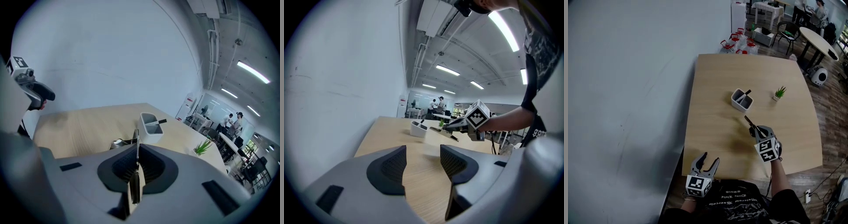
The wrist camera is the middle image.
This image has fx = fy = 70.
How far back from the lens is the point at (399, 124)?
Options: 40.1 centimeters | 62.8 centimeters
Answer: 62.8 centimeters
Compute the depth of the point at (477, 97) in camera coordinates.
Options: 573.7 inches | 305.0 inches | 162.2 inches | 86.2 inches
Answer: 162.2 inches
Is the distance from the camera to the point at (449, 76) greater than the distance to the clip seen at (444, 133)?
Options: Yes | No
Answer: Yes
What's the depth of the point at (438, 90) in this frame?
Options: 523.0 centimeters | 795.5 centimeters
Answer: 523.0 centimeters
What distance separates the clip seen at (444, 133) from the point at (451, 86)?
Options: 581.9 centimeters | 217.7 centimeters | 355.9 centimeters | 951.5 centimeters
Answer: 581.9 centimeters
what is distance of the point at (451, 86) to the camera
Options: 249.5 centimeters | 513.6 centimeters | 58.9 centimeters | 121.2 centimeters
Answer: 513.6 centimeters
